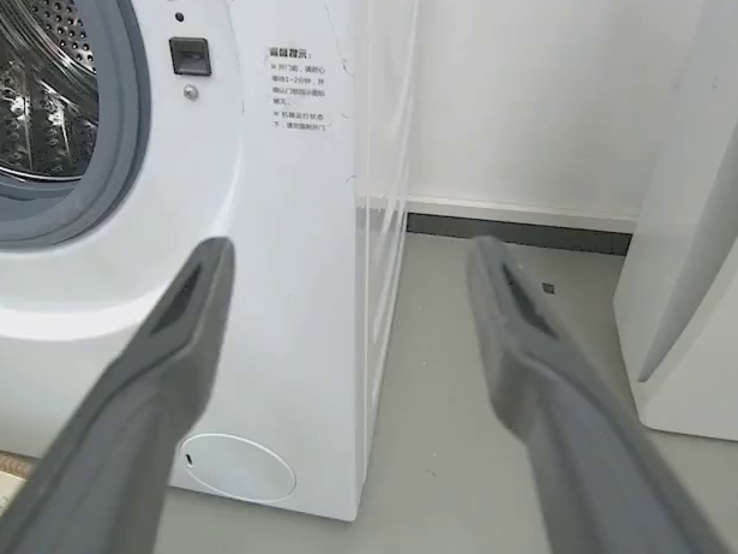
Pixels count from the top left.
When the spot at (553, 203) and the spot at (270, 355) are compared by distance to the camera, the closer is the spot at (270, 355).
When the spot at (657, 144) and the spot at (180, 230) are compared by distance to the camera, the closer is the spot at (180, 230).
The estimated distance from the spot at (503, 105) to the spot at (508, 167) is 10 cm.
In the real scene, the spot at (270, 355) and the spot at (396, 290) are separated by 44 cm, point to point.
